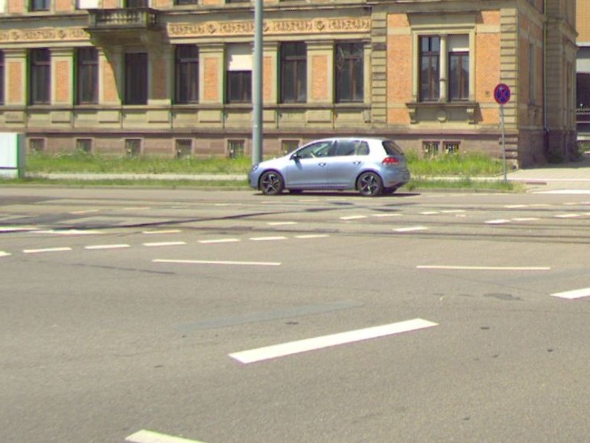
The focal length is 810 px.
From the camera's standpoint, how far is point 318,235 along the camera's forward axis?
12213 mm

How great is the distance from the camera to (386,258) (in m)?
9.36

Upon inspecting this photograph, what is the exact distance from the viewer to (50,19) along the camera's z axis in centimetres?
3989

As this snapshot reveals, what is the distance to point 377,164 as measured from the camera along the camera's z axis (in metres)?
19.9

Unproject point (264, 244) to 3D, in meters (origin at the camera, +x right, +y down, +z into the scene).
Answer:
(-0.36, 0.29, 11.06)

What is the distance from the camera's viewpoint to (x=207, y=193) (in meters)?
23.0

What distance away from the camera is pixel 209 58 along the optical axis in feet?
120

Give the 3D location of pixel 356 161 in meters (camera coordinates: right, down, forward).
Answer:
(1.53, -1.39, 20.06)

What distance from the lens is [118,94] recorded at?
38.7 meters

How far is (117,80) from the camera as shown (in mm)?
38679

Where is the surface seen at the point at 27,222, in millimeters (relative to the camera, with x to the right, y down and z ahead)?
(-4562, -39, 15572)

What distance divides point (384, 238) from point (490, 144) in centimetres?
1998

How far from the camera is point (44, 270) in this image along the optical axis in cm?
910

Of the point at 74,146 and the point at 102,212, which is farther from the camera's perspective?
the point at 74,146

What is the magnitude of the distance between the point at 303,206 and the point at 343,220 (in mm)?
3008

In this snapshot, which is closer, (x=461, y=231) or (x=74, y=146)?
(x=461, y=231)

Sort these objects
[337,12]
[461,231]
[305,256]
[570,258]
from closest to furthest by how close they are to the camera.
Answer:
[570,258] → [305,256] → [461,231] → [337,12]

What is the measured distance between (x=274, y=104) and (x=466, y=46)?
8.90m

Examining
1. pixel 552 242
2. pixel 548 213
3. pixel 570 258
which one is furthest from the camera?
pixel 548 213

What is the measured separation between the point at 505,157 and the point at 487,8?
5.65 meters

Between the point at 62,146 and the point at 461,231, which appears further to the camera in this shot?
the point at 62,146

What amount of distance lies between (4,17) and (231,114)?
12.7 m

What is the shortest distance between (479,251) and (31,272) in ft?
16.3
